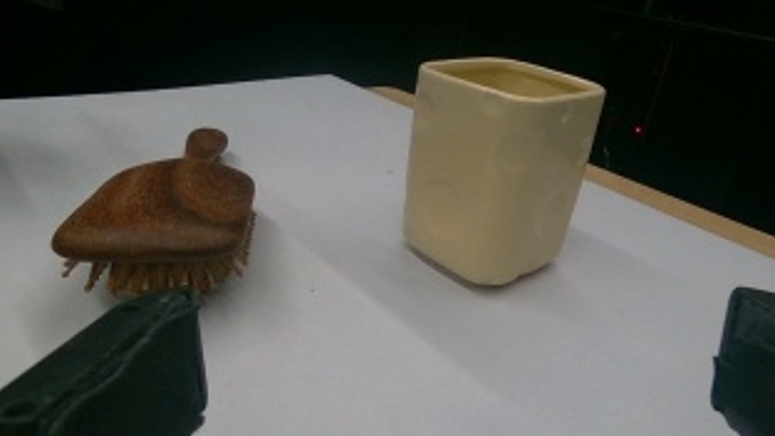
### In an unaltered print of this photo, which half, left or right, should you tell a friend to check for the cup?
right

### The cup would fall on which page of a book spread, left or right, if the image is printed mirrored?
left

